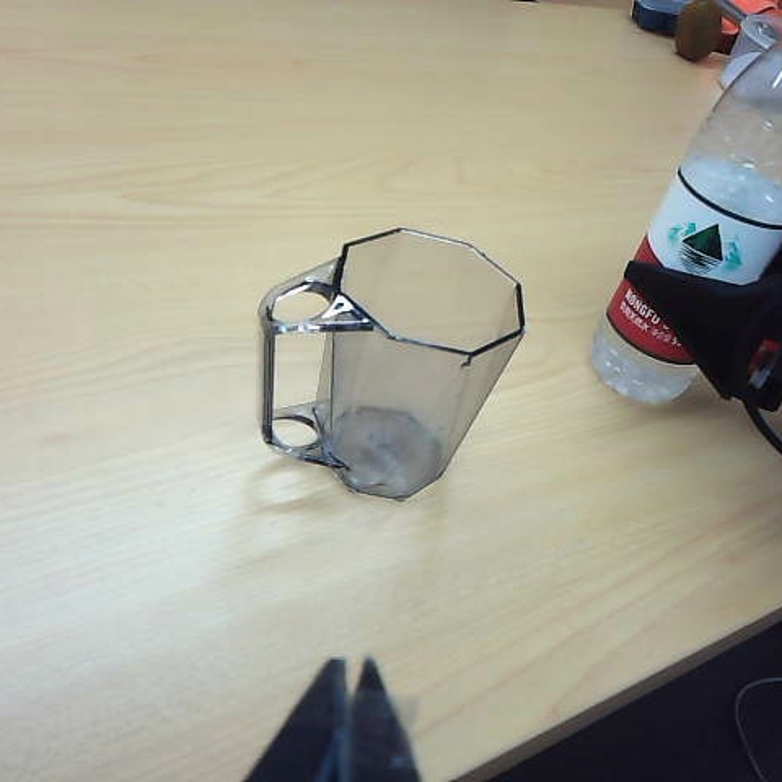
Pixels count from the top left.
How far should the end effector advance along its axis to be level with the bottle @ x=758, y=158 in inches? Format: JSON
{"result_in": 11.4}
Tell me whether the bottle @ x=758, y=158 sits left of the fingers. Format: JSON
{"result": false}
